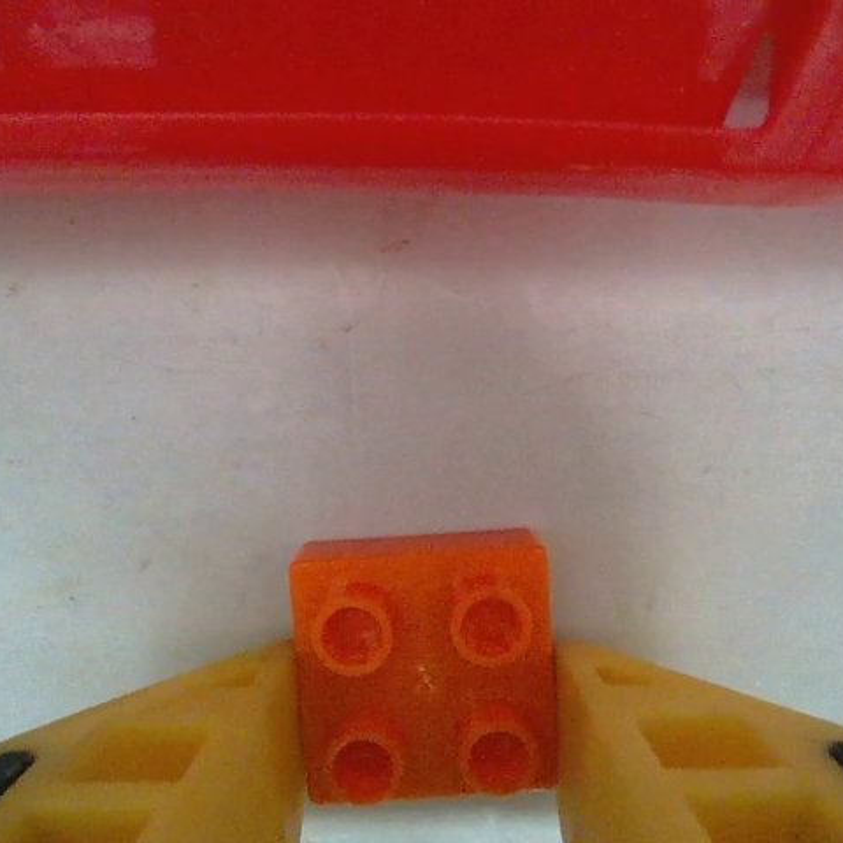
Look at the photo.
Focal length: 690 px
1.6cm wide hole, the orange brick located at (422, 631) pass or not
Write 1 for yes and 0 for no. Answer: 0
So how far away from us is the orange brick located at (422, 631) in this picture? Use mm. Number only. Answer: 84
